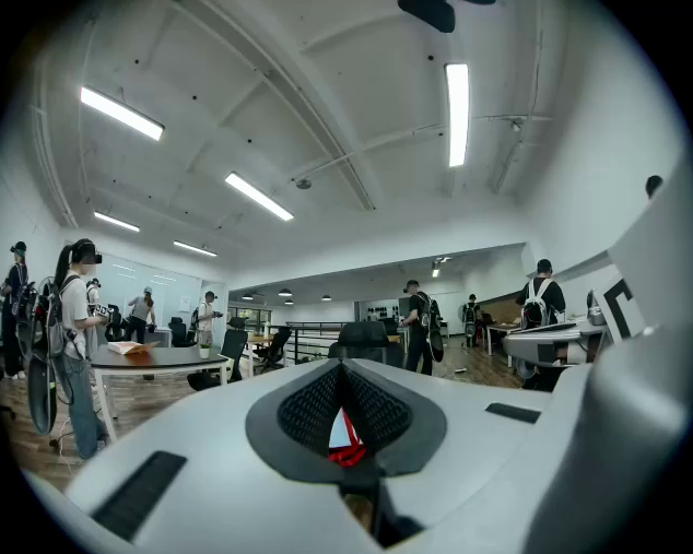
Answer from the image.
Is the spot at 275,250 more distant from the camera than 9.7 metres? No.
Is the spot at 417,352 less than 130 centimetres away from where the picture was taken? No.
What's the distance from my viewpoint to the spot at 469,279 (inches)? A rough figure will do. Approximately 192 inches.
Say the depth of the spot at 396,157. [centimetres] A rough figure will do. Approximately 226 centimetres.
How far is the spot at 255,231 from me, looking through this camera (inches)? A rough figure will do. Approximately 174 inches.
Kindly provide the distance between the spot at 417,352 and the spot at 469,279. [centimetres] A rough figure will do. Approximately 419 centimetres.
